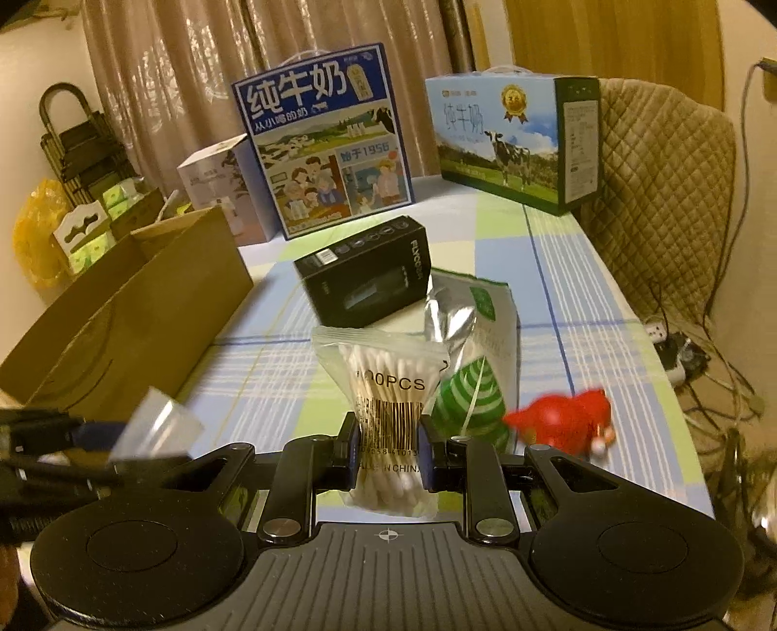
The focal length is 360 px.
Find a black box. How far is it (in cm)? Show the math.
Pixel: (373, 272)
Endpoints: (311, 301), (428, 249)
Apparent span = √((428 - 311)² + (301 - 249)²) = 128 px
True span ≈ 12.6 cm
Depth = focal length · true span / apparent span = 360 · 12.6 / 128 = 35.4 cm
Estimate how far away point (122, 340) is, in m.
0.275
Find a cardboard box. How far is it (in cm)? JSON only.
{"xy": [519, 137], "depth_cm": 44.0}
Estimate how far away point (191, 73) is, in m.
1.196
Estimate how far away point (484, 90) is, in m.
0.436
